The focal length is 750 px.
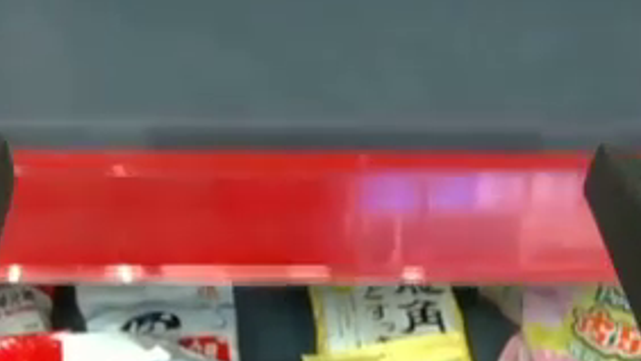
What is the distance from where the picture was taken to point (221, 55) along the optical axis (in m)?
0.204

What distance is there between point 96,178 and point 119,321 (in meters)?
0.362

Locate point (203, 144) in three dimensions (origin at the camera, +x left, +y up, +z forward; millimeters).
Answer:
(29, 9, 182)

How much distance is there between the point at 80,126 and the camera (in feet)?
0.588

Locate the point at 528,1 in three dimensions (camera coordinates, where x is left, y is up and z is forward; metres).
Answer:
(-0.062, 0.054, 0.233)

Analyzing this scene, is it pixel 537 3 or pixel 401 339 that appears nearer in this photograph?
pixel 537 3

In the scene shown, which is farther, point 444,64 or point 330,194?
point 444,64

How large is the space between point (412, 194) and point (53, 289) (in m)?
0.430

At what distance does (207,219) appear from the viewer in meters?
0.179

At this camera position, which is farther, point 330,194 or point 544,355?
point 544,355

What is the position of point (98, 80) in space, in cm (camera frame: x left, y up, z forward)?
(5.8, 2.6, 19.3)

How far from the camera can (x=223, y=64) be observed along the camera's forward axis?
201 millimetres

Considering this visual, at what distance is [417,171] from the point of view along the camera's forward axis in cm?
17.9

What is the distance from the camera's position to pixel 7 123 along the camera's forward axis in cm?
17.9

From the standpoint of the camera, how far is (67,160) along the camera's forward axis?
17.3 cm

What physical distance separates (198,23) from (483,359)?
399mm

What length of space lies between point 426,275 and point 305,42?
73 mm

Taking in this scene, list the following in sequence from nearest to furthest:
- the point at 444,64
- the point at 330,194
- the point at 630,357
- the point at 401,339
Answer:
1. the point at 330,194
2. the point at 444,64
3. the point at 630,357
4. the point at 401,339

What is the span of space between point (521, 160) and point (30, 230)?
11.9cm

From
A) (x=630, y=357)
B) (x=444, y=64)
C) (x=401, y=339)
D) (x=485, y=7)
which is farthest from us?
(x=401, y=339)

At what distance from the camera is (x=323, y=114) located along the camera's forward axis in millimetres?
186

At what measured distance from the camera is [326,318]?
538 mm

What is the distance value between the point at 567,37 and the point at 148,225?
0.128 metres
